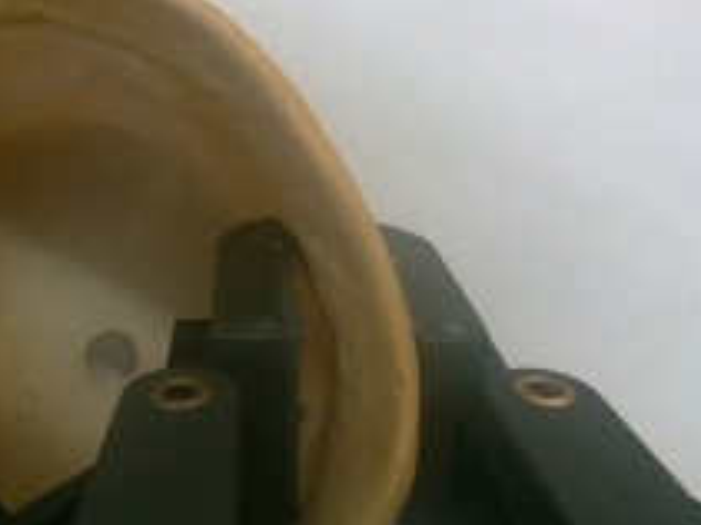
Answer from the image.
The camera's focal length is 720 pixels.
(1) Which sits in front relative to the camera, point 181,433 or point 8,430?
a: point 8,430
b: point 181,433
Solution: b
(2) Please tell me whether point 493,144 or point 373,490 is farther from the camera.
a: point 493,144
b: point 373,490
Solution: a
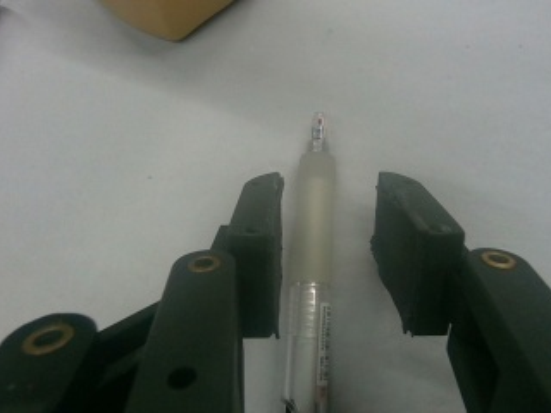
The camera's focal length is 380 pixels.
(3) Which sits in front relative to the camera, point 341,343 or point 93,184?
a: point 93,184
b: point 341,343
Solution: b
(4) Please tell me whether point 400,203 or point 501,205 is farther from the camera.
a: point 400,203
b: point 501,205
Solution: b
